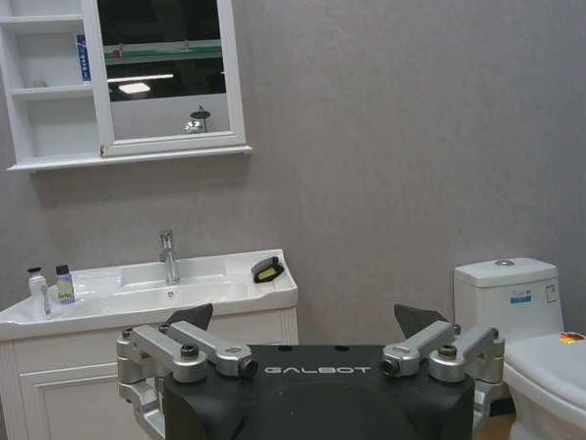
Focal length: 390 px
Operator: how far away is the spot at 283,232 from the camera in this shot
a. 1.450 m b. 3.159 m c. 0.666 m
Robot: a
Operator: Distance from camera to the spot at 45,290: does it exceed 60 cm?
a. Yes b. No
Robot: a
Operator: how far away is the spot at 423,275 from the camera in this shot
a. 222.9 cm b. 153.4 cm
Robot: b
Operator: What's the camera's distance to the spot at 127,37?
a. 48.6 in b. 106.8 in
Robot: a
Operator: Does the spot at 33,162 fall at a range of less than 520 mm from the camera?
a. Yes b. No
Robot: b
